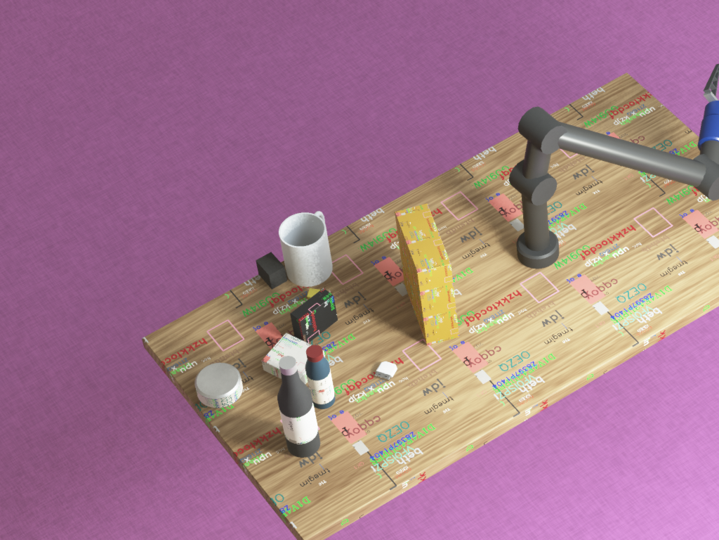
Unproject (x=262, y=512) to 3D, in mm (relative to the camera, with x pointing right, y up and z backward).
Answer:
(-210, -527, -5226)

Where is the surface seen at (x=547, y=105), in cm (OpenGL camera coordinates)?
(46.6, 40.6, -596.1)

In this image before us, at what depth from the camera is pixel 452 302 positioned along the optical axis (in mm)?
4361

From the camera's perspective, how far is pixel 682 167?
4.40 m

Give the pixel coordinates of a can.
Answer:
(218, 385)

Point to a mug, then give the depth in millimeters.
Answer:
[306,249], 4480 millimeters

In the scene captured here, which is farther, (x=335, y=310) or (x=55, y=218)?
(x=55, y=218)

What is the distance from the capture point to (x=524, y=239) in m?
4.53

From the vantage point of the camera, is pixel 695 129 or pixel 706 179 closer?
pixel 706 179

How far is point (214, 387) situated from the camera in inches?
172.14

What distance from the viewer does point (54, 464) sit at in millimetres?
5375

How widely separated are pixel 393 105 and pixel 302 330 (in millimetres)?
1685

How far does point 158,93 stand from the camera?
241.68 inches

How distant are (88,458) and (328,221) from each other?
0.86m

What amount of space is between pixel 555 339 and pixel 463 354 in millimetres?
172

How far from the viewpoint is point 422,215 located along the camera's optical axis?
4370mm

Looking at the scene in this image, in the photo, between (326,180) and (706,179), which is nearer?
(706,179)

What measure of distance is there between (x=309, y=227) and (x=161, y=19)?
1904 mm

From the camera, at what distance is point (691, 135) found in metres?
4.71
